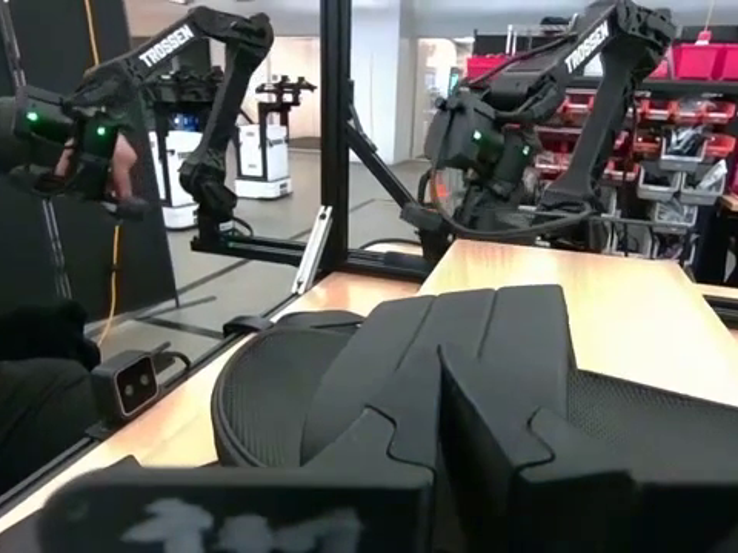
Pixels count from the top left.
<question>what is distance between the point at (477, 386) and pixel (219, 332)
[cm]</question>
<answer>approximately 213 centimeters</answer>
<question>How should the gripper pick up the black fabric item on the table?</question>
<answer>Pinch a fabric edge and lift gently.</answer>
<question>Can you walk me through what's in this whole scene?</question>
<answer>A black gripper fills the foreground, above a black fabric item with mesh panels lying on a light wood tabletop. Two black arms marked TROSSEN are mounted behind it, and a person's hand is near the one on the left. Further back there are shelves of red and grey bins on the right and some white-based equipment on the open floor.</answer>
<question>Depth to the point at (477, 386), please. [cm]</question>
<answer>approximately 8 centimeters</answer>
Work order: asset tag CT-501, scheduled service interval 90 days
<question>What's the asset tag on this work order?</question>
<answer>CT-501</answer>
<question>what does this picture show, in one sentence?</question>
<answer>A wrist-level view of a robot workstation, with a black padded fabric item on a wooden table and two black robot arms behind it.</answer>
